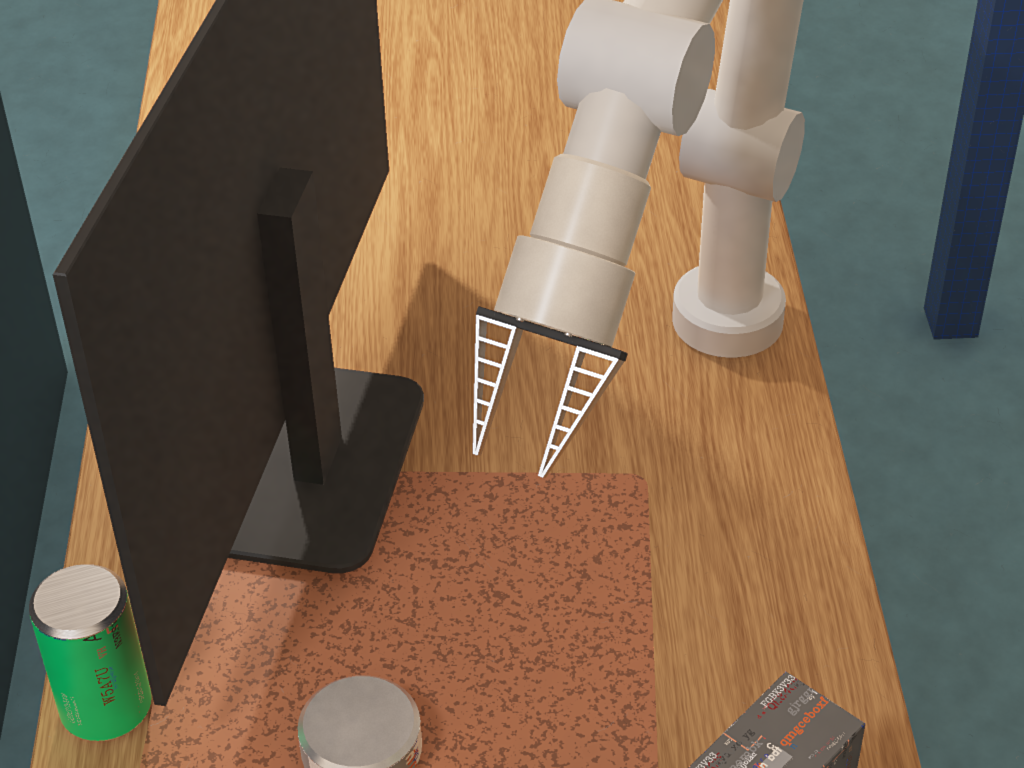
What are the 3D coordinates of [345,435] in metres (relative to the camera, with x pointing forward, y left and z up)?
(1.546, 0.137, -0.042)

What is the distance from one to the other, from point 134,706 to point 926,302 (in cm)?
195.0

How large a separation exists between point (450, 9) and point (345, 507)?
0.749 metres

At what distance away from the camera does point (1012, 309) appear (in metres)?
3.028

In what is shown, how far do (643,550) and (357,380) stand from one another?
0.979 ft

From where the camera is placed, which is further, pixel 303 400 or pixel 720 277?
pixel 720 277

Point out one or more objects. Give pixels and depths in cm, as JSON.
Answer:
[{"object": "can", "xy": [360, 725], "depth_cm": 130.2}]

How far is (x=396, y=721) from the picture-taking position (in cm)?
130.4

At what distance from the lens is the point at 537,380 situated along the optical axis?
160.7cm

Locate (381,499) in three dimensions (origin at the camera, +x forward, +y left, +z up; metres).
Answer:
(1.493, 0.103, -0.091)

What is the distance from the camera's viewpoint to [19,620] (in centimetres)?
257.2

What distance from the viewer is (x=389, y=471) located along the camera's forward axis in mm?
1516

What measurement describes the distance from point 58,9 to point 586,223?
2.784 meters

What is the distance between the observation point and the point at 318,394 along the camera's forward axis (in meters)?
1.455

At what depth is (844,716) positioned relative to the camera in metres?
1.157

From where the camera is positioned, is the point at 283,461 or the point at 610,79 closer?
the point at 610,79

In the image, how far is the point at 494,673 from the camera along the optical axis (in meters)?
1.377

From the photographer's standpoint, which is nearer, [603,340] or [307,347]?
[603,340]
